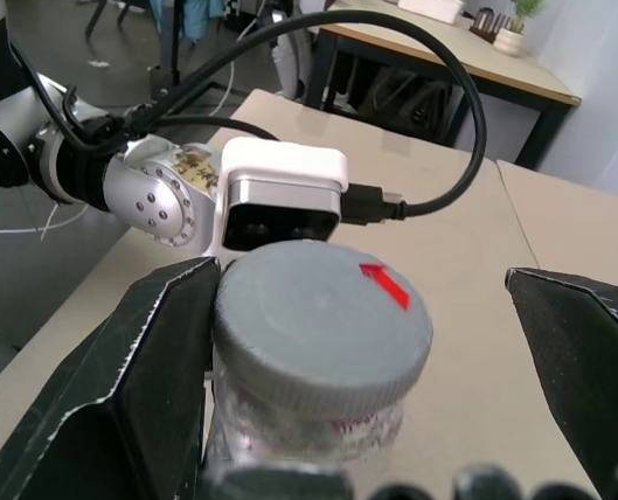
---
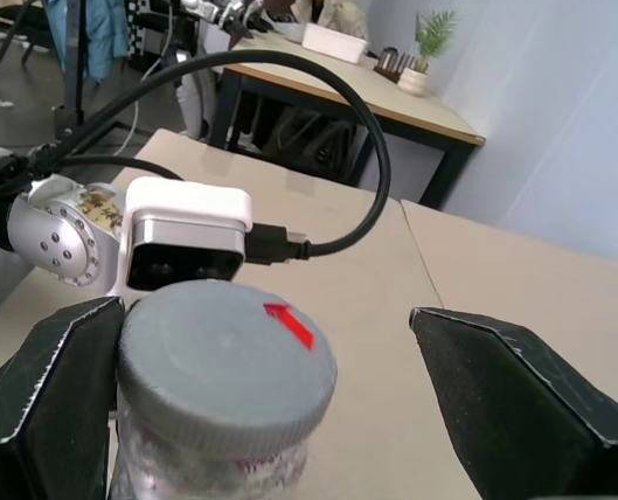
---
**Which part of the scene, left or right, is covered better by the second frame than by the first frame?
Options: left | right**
right

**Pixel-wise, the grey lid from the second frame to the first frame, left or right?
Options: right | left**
right

